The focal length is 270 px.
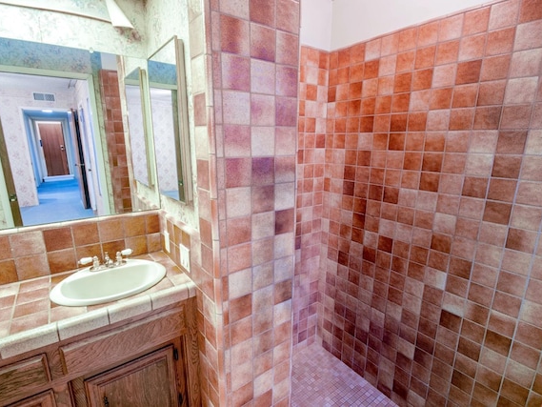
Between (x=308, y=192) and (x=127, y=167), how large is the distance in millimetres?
1205

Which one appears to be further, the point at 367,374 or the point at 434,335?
the point at 367,374

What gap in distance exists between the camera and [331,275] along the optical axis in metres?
2.09

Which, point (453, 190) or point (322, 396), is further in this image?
point (322, 396)

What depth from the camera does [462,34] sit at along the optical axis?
1.23 metres

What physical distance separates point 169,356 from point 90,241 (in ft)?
2.34

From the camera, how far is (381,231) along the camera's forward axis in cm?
170

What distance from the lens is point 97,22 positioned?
4.47 feet

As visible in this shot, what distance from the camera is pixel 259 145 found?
1000mm

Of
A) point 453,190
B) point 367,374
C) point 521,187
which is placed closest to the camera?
point 521,187

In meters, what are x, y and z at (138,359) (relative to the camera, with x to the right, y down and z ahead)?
(-0.59, 0.69, 1.20)

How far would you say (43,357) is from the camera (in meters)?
0.98

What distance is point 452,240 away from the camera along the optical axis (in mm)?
1353

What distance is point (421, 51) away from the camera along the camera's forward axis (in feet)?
4.57

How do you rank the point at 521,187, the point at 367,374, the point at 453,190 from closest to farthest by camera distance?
the point at 521,187
the point at 453,190
the point at 367,374

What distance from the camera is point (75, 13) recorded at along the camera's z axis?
1304 mm

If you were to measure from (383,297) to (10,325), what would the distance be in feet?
6.05

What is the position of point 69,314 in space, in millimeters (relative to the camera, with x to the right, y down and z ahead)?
(-779, 427, 1047)

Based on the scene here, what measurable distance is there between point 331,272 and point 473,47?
1.60 m

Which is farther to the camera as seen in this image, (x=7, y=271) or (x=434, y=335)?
(x=434, y=335)

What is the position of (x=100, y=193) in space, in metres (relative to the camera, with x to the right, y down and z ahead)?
(-0.94, -0.05, 1.49)

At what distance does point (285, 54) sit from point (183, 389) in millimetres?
1595

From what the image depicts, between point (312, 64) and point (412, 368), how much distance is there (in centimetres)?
205
